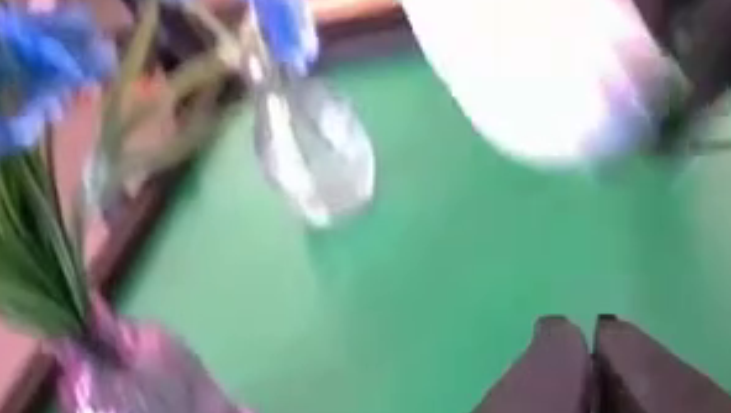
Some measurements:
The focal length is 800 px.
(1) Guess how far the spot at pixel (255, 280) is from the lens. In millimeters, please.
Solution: 556 mm.
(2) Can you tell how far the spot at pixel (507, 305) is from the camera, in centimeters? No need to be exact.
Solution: 45 cm.
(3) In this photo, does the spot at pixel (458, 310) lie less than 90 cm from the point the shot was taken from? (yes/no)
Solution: Yes.
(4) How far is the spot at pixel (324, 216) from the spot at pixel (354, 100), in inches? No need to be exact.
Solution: 6 in.
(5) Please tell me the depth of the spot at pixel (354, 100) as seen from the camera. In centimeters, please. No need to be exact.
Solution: 69 cm.
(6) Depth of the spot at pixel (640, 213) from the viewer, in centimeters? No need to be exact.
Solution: 46 cm.
